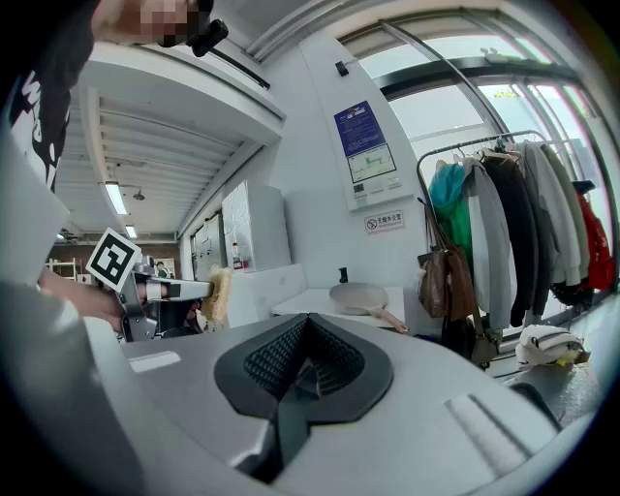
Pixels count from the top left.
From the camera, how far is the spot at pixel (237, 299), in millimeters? Roughly 882 millimeters.
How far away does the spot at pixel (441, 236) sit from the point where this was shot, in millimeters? Roughly 571 millimeters.
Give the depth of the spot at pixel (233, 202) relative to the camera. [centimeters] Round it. It's about 105 centimeters away.
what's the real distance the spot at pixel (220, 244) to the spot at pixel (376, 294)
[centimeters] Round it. Straight line: 126 centimeters.
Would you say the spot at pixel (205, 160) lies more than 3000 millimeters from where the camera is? No
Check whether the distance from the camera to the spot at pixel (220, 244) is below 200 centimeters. Yes
